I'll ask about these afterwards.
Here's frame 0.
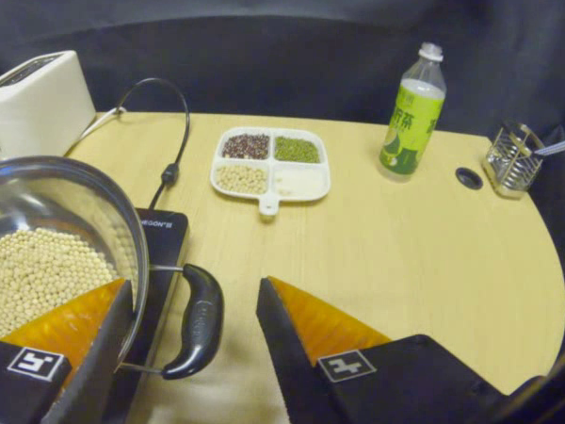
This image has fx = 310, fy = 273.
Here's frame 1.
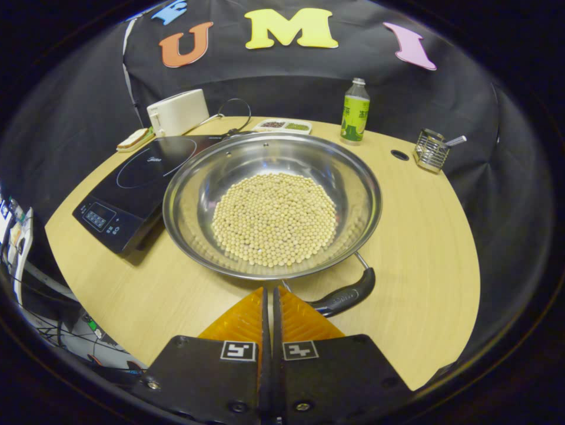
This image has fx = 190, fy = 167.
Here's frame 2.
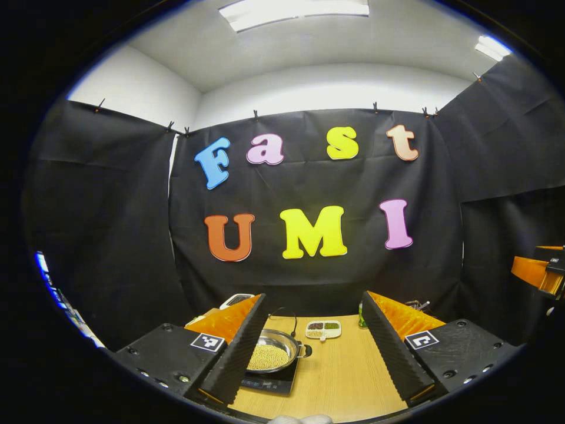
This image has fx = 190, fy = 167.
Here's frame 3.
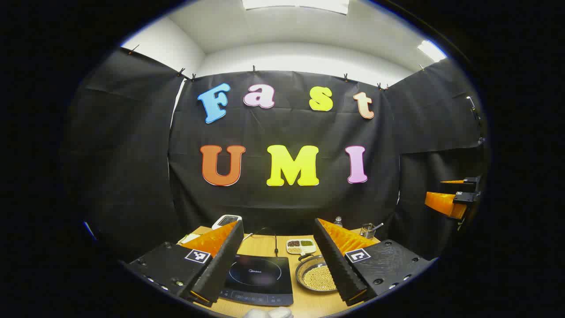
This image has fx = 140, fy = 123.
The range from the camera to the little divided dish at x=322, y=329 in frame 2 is 64.3 cm.
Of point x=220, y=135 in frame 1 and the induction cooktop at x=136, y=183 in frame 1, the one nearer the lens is the induction cooktop at x=136, y=183 in frame 1.
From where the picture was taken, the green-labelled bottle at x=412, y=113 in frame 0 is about 34.9 cm away.
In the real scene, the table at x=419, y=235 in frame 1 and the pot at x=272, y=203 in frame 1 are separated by 24.8 cm, point to point.
